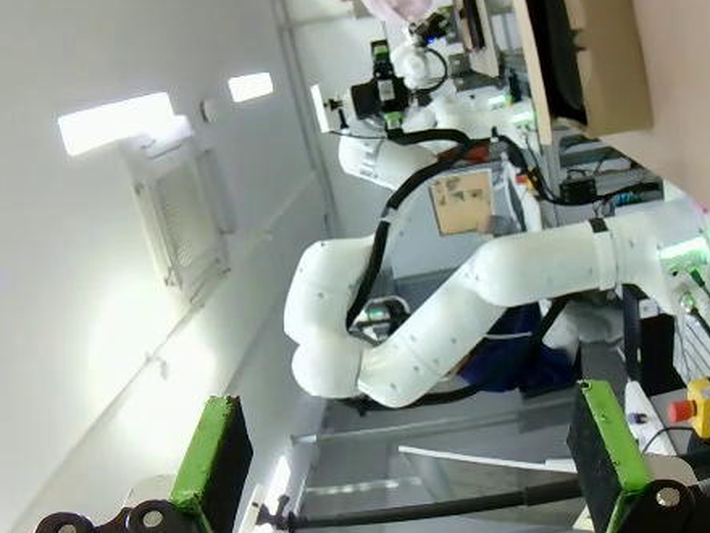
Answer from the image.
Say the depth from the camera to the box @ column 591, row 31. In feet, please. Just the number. 2.0
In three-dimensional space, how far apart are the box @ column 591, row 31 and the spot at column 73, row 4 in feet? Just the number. 8.3
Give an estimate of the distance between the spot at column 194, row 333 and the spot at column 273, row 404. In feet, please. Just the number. 3.6
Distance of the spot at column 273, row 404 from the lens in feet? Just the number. 12.9
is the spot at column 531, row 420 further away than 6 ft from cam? yes
